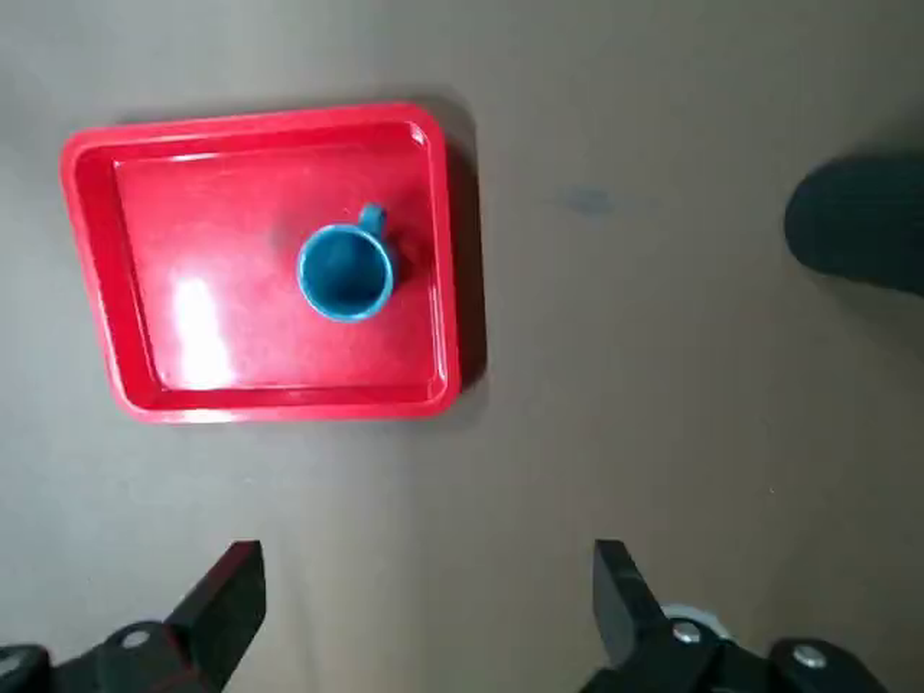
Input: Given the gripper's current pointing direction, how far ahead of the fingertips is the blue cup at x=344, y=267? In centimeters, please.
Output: Approximately 34.7 centimeters.
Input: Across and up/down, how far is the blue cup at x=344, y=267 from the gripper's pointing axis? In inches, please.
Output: The sideways and vertical offset from the gripper's axis to the blue cup at x=344, y=267 is 3.9 inches to the left and 3.4 inches up.
